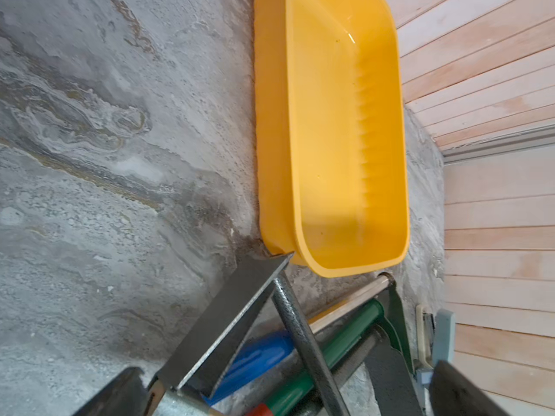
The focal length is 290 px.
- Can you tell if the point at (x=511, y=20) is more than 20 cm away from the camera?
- yes
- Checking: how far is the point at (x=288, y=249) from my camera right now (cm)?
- 26.8 cm
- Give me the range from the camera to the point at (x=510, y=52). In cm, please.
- 51.3 cm
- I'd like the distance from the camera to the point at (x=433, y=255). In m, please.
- 0.685 m
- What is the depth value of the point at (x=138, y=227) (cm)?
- 22.5 cm
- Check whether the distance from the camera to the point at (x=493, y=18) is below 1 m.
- yes
